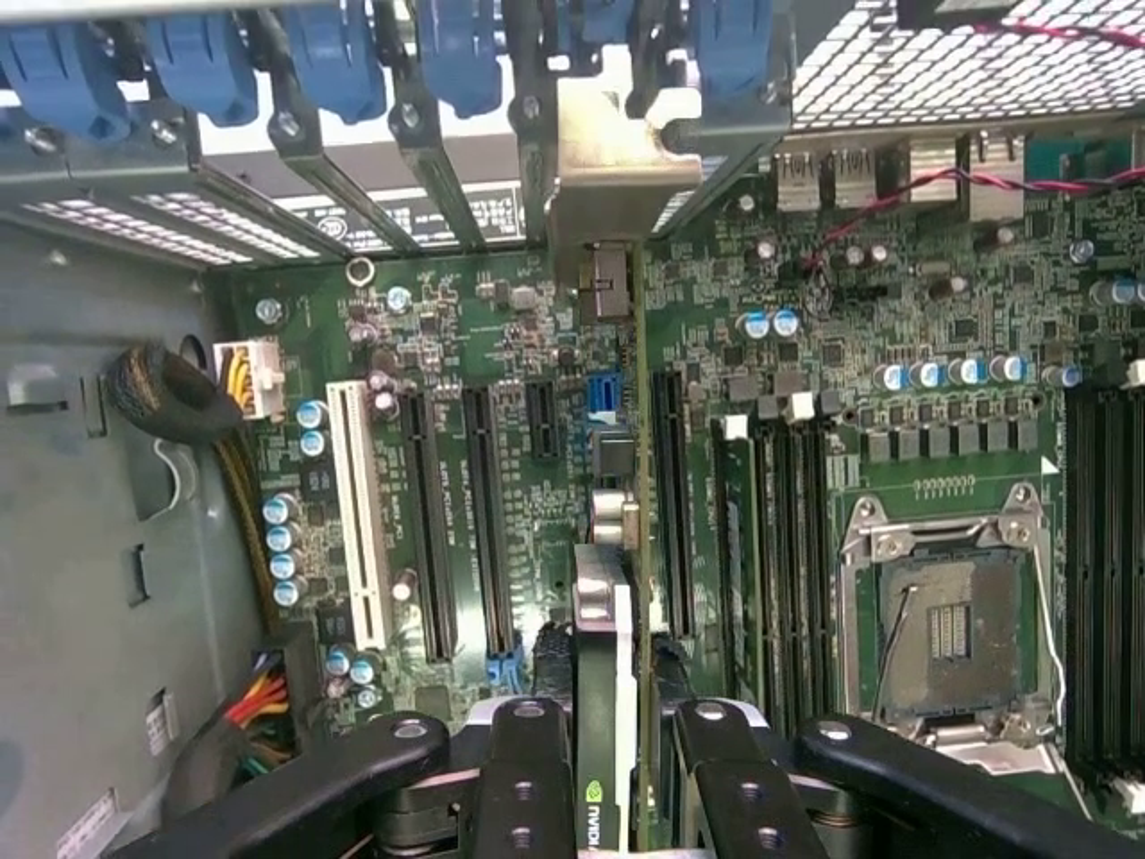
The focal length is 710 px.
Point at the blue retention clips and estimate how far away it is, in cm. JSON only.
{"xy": [457, 45], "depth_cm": 10.4}
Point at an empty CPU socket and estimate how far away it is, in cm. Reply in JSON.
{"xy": [940, 627], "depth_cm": 24.5}
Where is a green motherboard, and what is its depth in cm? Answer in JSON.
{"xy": [841, 323], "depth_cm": 23.4}
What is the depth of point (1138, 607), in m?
0.25
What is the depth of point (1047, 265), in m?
0.24
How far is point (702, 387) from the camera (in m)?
0.23
